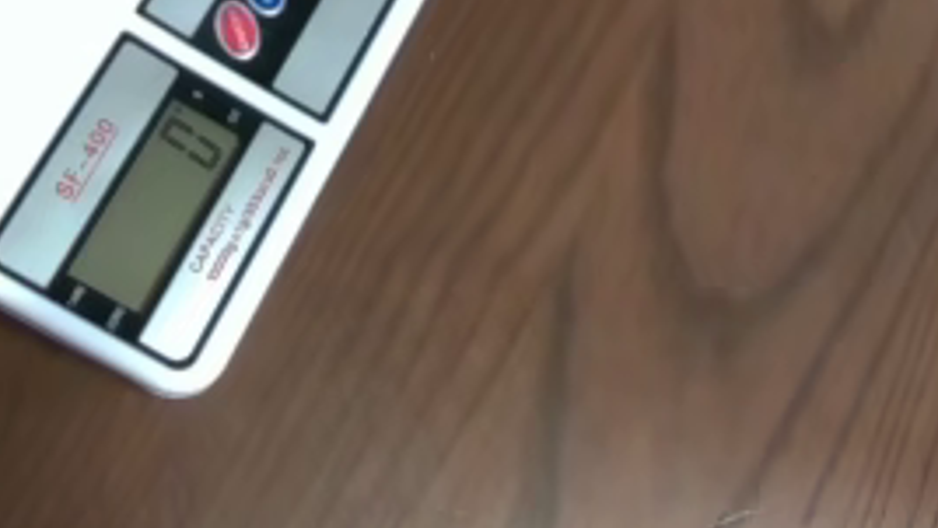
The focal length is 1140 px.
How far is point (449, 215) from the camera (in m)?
0.308
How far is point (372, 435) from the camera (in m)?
0.288
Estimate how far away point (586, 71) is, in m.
0.326
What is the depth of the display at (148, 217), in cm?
28.6
